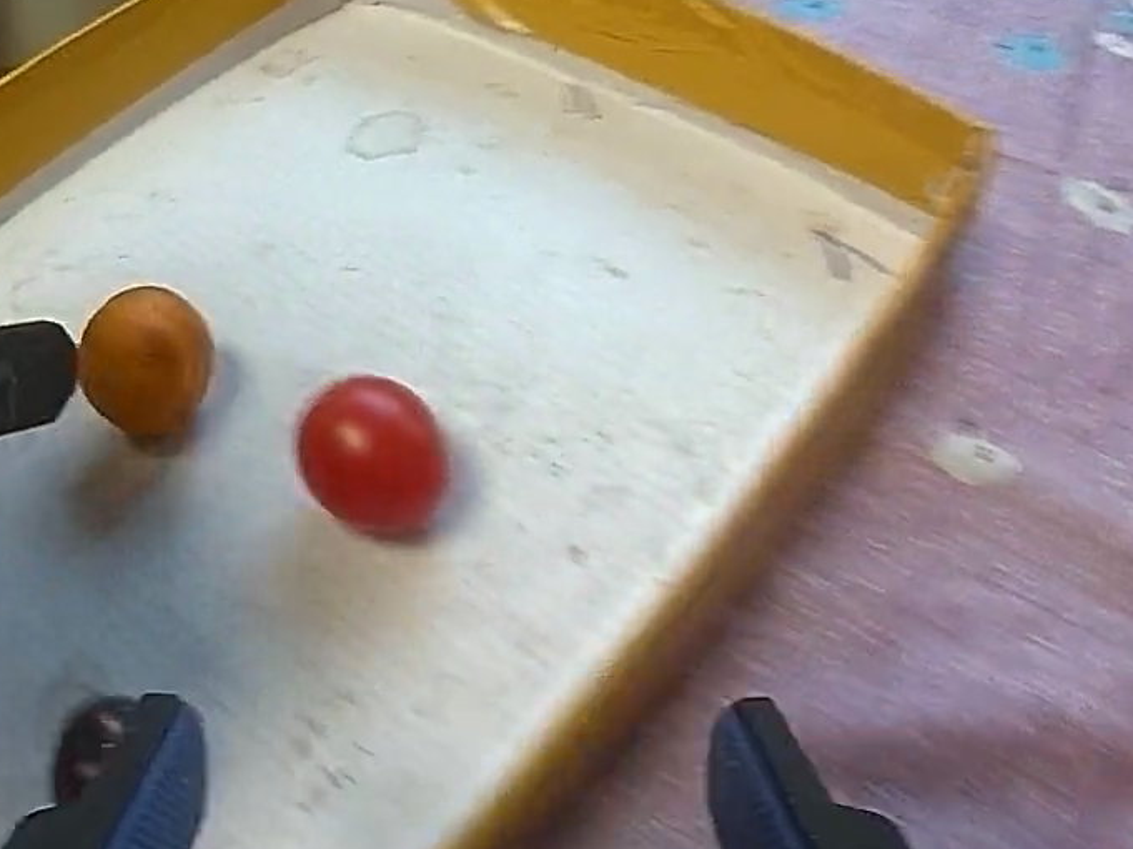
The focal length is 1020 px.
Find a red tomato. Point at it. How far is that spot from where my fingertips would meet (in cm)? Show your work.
Where the fingertips would meet: pixel (455, 730), depth ~ 12.9 cm
Red tomato: pixel (366, 438), depth ~ 19.8 cm
Forward = object depth - fingertip depth = 19.8 - 12.9 = 6.9 cm
Right of the fingertips ~ -1.7 cm
Down from the fingertips ~ -3.8 cm
Distance = sqrt(forward**2 + right**2 + down**2) = sqrt(6.9**2 + (-1.7)**2 + (-3.8)**2) = 8.1 cm
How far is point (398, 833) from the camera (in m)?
0.174
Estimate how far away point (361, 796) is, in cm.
17.8
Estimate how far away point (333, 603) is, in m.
0.203
